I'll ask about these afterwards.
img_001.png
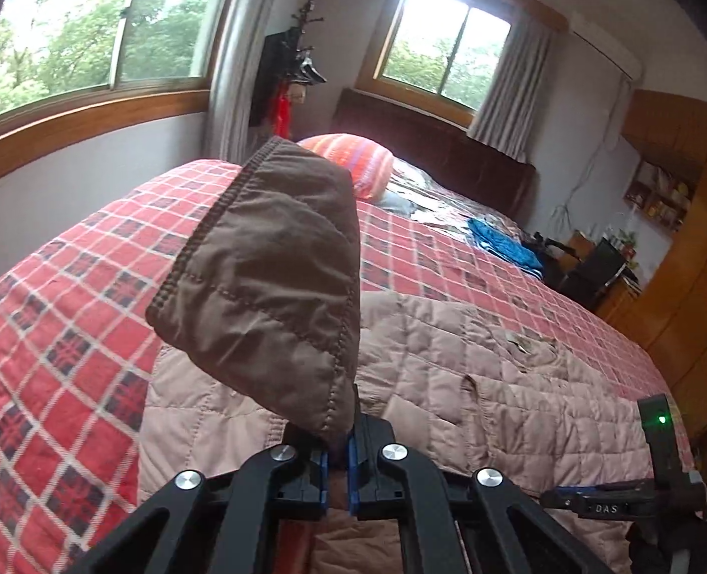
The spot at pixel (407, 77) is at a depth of 2.262 meters.
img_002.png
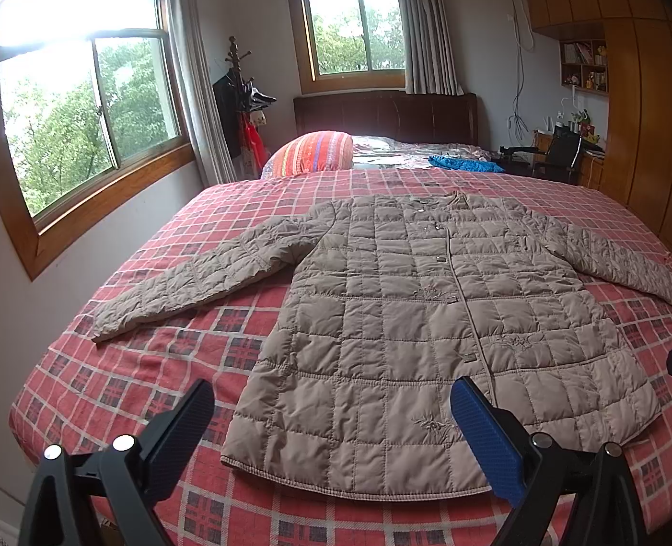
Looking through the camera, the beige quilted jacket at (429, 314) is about 0.345 meters away.
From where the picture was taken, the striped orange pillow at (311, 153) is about 1.590 meters away.
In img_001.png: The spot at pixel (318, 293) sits 0.090 meters from the camera.
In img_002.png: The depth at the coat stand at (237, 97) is 2.129 meters.
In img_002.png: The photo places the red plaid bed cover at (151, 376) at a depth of 0.303 meters.
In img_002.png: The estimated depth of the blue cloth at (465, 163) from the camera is 1.781 meters.
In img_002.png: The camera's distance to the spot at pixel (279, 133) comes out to 2.880 meters.
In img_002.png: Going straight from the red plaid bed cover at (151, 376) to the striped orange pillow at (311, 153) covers 1.526 meters.
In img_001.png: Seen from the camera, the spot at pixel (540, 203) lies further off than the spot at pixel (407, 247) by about 1.905 meters.
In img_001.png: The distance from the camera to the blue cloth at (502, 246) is 1.598 meters.
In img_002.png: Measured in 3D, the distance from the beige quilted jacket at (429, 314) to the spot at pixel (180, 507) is 0.346 meters.
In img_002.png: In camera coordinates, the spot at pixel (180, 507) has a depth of 0.174 meters.
